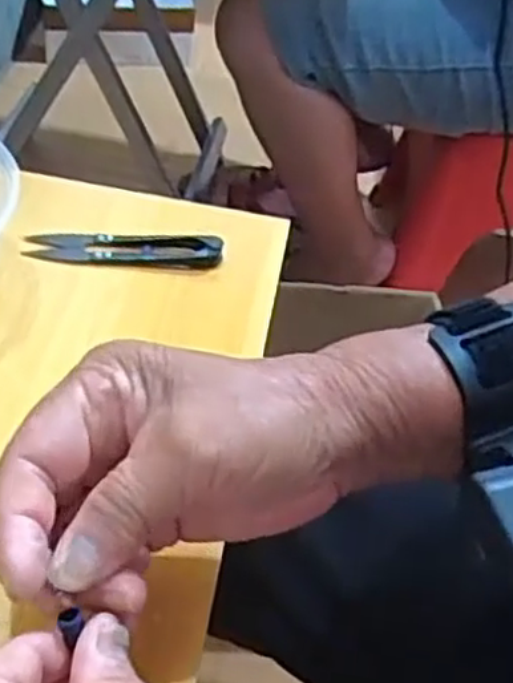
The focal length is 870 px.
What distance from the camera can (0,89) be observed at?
1.573 metres

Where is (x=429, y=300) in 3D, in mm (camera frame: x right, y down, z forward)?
(173, -37, 905)

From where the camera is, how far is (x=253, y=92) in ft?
3.304

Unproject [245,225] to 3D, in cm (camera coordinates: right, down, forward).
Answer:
(-0.8, -6.5, 50.9)

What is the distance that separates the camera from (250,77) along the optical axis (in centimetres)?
98.5

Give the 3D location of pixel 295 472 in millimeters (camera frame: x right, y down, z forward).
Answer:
(12, 43, 275)

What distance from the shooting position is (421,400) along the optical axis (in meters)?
0.287

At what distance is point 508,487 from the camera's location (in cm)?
27.7

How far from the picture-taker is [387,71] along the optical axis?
98.2 centimetres

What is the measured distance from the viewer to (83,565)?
24.8 centimetres

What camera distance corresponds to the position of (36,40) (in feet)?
5.572

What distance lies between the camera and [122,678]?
0.778 feet
